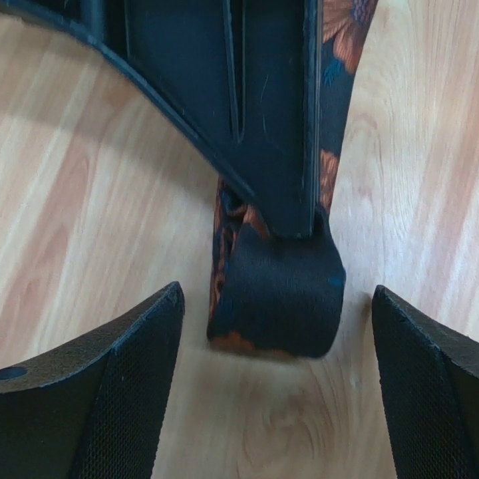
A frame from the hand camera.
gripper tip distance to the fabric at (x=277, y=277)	0.019 m
